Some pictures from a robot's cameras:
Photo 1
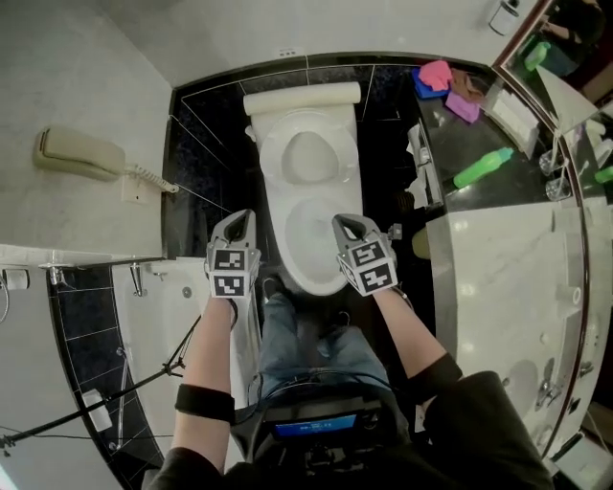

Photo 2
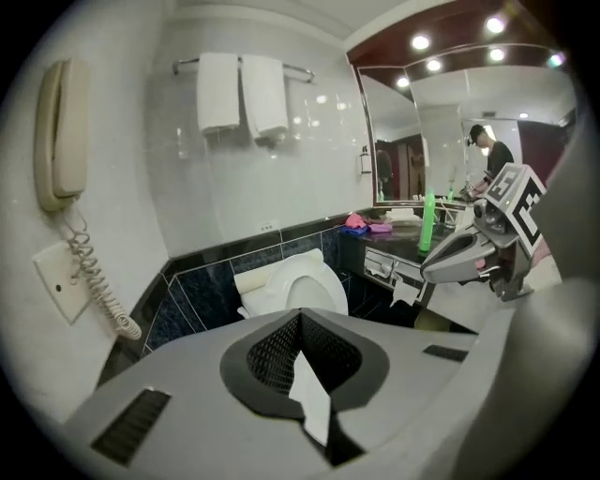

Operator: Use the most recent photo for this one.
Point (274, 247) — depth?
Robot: Around 62.4 centimeters.
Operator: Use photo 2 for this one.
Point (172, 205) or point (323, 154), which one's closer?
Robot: Point (172, 205) is nearer the lens.
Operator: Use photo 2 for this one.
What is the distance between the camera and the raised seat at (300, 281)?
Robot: The camera is 45.8 centimeters from the raised seat at (300, 281).
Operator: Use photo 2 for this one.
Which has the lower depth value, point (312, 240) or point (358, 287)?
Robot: It looks like point (312, 240) is nearer.
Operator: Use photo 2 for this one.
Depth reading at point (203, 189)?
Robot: 43.4 centimeters.
